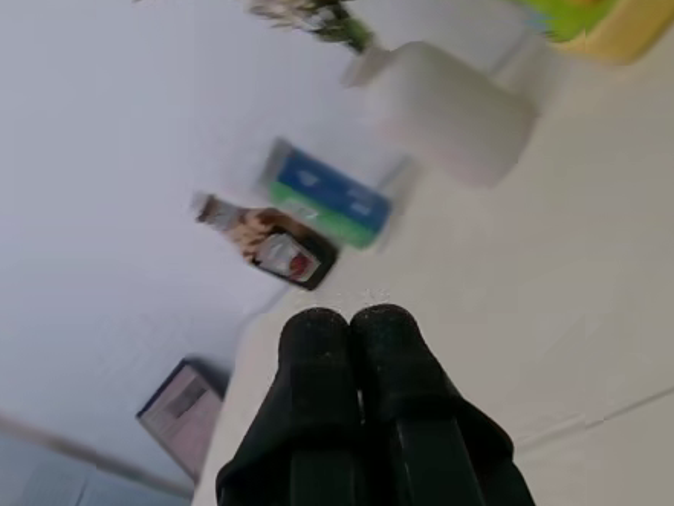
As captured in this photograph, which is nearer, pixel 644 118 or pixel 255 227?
pixel 644 118

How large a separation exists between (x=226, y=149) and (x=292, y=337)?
66.7 centimetres

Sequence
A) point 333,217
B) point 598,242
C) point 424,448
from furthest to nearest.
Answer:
point 333,217 → point 598,242 → point 424,448

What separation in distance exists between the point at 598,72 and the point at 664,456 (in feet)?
0.913

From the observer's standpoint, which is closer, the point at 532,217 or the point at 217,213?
the point at 532,217

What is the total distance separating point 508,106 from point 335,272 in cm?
31.2

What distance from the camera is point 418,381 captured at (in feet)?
0.240

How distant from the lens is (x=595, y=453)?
0.277 m

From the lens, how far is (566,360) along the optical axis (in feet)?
1.057

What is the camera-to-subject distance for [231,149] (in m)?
0.727

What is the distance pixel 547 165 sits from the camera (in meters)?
0.431

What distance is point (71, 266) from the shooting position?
933 mm

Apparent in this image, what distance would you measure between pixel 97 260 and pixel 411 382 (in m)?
0.923

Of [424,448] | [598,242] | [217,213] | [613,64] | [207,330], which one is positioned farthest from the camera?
[207,330]

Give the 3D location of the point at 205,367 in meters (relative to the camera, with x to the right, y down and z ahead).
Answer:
(-0.245, 0.214, 1.096)

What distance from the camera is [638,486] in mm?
251

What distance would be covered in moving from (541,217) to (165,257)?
2.018ft

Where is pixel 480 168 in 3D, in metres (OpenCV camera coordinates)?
(0.107, -0.063, 0.471)

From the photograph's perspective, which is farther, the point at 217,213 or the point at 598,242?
the point at 217,213

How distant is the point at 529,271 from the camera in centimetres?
38.7

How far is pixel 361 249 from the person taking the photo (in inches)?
24.76

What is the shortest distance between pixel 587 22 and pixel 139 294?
778 mm

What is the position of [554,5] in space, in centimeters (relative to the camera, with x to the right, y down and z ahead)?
(12.6, -14.5, 37.3)
